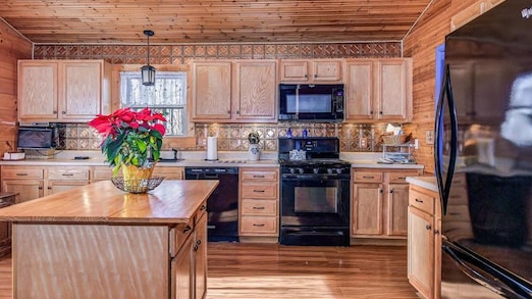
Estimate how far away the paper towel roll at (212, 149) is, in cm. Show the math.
Edges: (212, 136), (212, 160)
Real size: about 32.8 cm
Apparent size = 160 - 136 = 24 px
Focal length: about 340 px
Depth = focal length * real size / apparent size = 340 * 32.8 / 24 = 464.7 cm
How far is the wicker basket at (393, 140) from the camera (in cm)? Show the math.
Edges: (381, 139), (405, 139)
Real size: about 31.3 cm
Apparent size = 405 - 381 = 24 px
Depth = focal length * real size / apparent size = 340 * 31.3 / 24 = 443.4 cm
